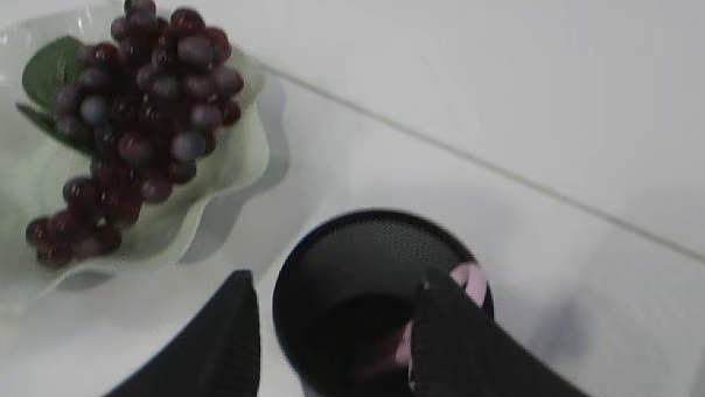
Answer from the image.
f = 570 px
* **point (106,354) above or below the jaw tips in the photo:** below
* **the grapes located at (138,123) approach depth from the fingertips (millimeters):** 190
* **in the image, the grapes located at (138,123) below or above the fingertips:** above
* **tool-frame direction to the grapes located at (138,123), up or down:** down
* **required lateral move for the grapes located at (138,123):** left
